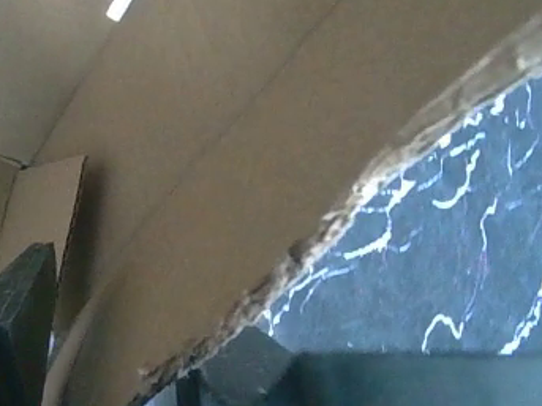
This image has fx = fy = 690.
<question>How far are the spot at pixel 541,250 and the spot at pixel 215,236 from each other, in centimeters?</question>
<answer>31.5 cm.</answer>
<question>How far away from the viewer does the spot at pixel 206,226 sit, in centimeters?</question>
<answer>9.6 cm.</answer>
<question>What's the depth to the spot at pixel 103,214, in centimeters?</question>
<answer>13.9 cm.</answer>
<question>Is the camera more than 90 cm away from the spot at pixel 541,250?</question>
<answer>Nope.</answer>
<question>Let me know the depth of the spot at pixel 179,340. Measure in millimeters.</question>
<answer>85 mm.</answer>
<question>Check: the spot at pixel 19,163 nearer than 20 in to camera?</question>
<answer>Yep.</answer>
